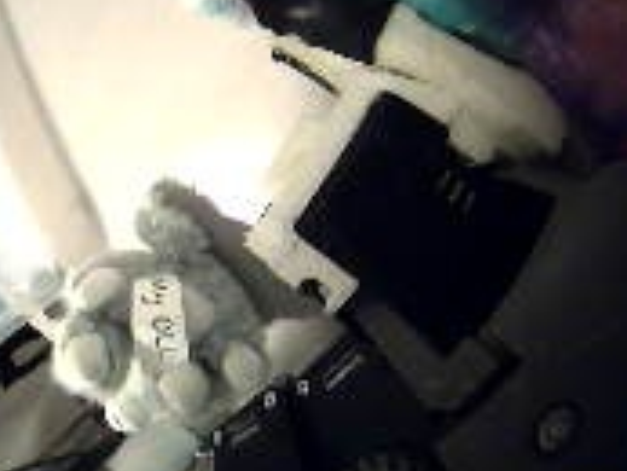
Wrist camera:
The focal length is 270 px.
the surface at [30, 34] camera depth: 8.3 cm
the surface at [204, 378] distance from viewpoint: 10.0 cm
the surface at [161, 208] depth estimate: 11.4 cm
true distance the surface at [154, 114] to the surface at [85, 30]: 7.2 cm
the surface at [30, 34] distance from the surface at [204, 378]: 24.3 cm
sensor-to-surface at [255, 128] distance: 10.5 cm
